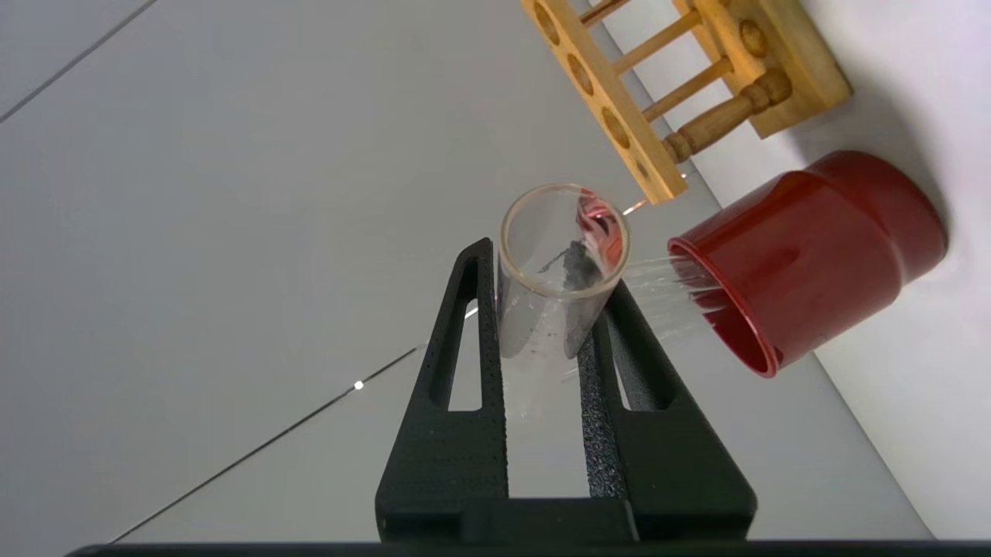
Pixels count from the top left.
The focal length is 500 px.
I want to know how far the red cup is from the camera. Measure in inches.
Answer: 8.4 inches
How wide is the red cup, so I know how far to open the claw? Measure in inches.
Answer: 3.0 inches
